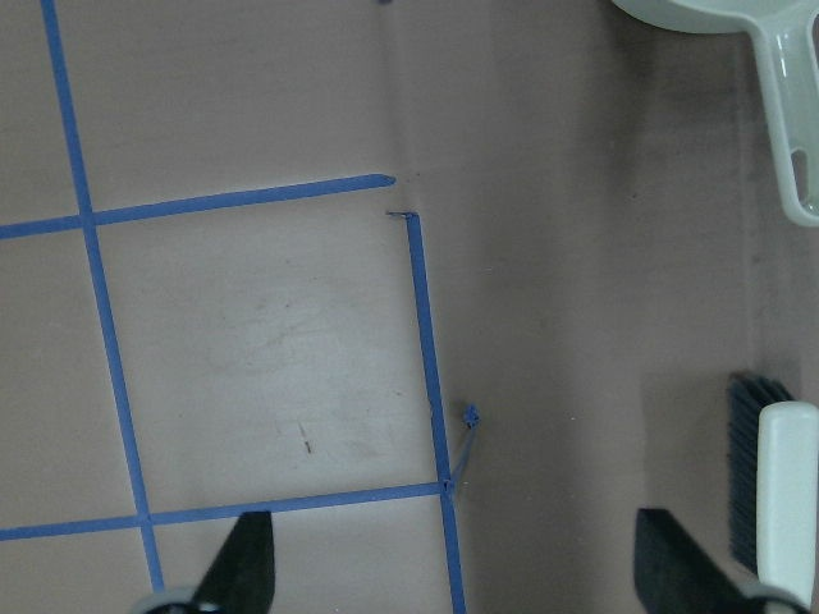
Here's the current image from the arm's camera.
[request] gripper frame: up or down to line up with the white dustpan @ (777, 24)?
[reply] Up.
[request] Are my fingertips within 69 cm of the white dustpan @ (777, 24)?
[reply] Yes.
